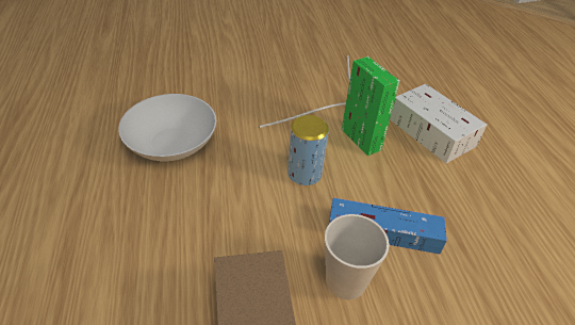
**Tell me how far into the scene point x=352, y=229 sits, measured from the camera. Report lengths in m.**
0.678

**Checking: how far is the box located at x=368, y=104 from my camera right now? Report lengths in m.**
0.842

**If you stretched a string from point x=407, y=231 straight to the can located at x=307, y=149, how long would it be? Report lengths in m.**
0.209

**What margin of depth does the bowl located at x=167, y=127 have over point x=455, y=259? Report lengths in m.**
0.182

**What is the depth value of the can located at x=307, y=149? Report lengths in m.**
0.772

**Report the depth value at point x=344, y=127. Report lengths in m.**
0.944

